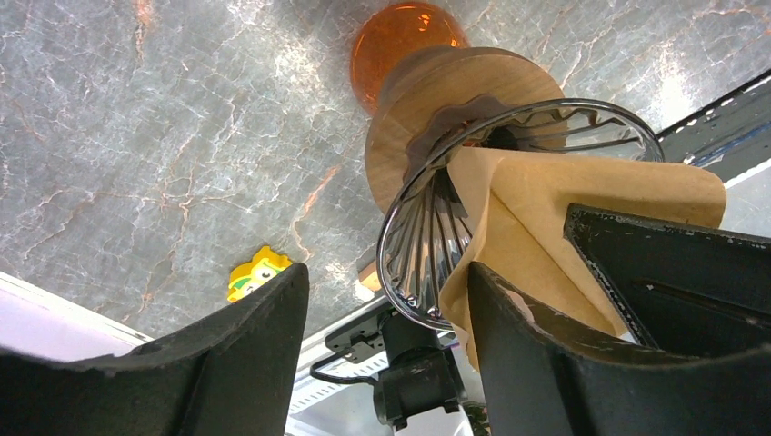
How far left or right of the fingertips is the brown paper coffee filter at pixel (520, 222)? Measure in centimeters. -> 5.3 cm right
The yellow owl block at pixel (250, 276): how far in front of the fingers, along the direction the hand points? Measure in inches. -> 4.6 in
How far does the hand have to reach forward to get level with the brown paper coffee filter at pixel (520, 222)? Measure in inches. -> 0.7 in
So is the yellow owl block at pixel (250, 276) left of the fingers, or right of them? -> left
